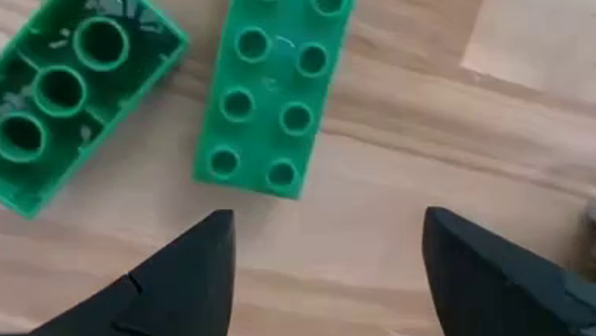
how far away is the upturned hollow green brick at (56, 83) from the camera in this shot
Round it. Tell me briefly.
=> Estimated at 13 centimeters.
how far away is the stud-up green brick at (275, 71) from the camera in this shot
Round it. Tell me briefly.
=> Estimated at 13 centimeters.
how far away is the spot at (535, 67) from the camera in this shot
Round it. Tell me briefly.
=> Estimated at 17 centimeters.
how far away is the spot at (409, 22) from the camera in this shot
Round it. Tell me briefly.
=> Estimated at 16 centimeters.
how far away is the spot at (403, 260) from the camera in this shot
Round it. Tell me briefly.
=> Estimated at 18 centimeters.
